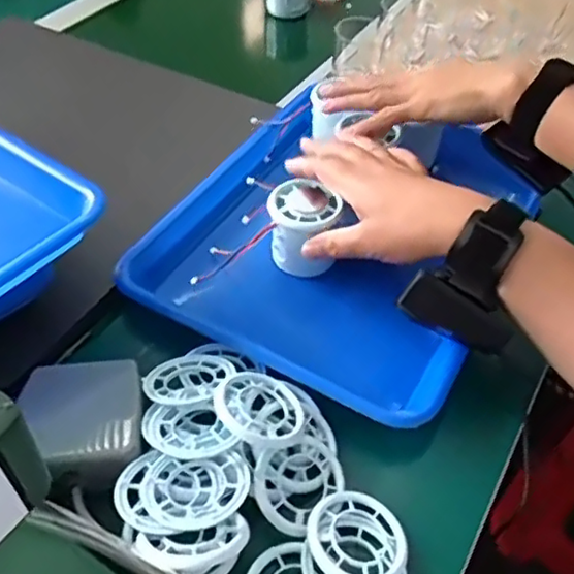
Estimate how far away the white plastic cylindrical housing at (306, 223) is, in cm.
50.1
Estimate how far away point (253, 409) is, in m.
0.381
